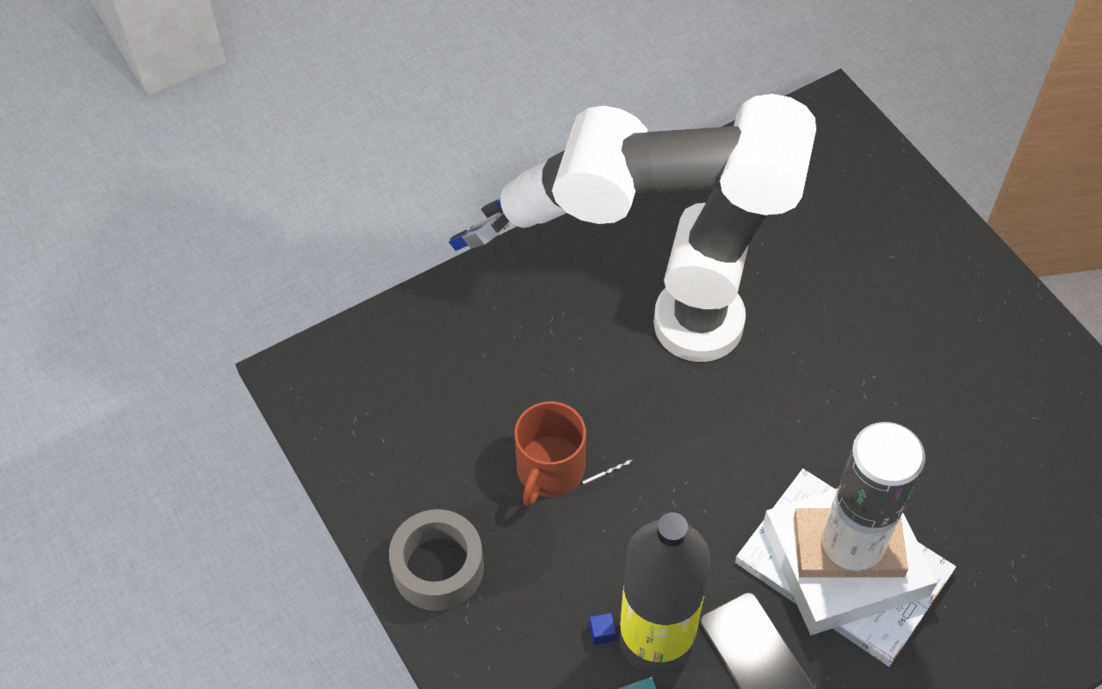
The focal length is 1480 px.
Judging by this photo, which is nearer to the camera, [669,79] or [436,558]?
[436,558]

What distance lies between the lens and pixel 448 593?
1728mm

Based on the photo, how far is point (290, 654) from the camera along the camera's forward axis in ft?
8.131

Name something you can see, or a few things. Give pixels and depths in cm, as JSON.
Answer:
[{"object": "mug", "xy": [549, 443], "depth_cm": 187.9}]

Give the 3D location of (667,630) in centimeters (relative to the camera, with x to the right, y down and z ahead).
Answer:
(12.6, 30.9, 160.5)

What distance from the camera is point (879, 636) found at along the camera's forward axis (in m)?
1.724

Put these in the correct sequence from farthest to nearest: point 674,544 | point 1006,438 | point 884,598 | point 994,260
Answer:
point 994,260, point 1006,438, point 884,598, point 674,544

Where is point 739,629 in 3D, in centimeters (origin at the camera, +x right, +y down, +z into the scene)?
(22.1, 33.4, 174.2)

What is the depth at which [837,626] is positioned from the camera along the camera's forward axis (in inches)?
68.07

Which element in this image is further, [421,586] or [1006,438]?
[1006,438]

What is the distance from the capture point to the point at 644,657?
1.686 metres

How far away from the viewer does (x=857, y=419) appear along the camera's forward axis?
74.68 inches

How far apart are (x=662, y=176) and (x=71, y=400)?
1515 mm

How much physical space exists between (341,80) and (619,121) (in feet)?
5.240

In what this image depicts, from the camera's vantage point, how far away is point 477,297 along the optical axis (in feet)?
6.564

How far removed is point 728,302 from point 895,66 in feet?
4.984

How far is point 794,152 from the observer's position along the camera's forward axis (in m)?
1.607

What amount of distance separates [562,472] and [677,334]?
0.261 metres
